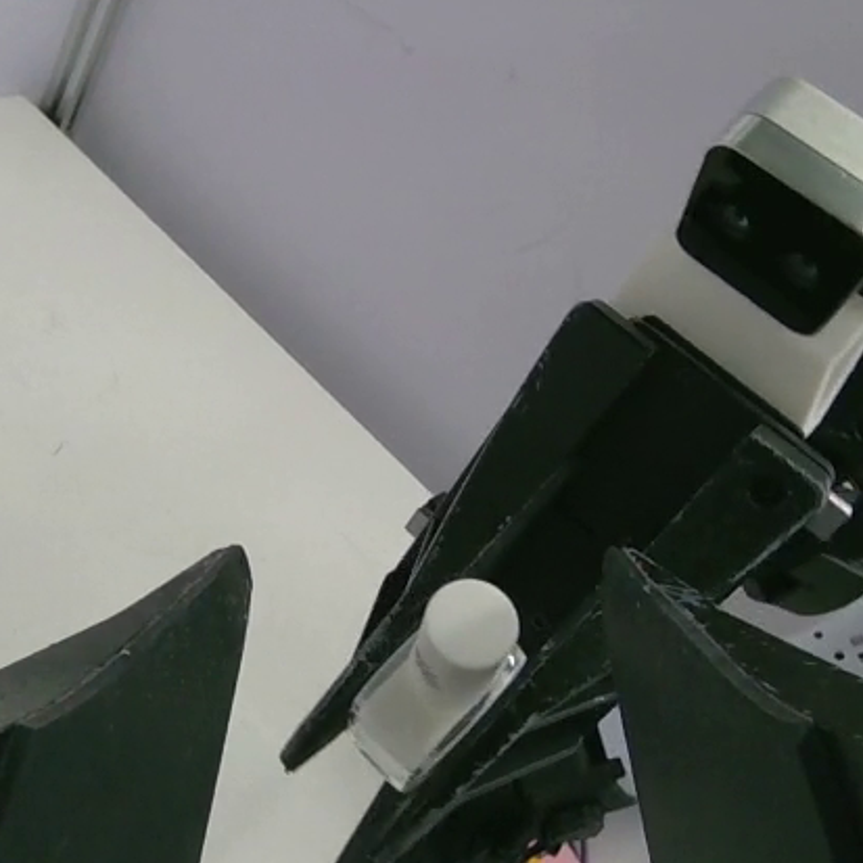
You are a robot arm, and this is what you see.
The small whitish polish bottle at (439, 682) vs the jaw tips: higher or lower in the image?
lower

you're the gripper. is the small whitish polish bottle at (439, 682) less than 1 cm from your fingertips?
no

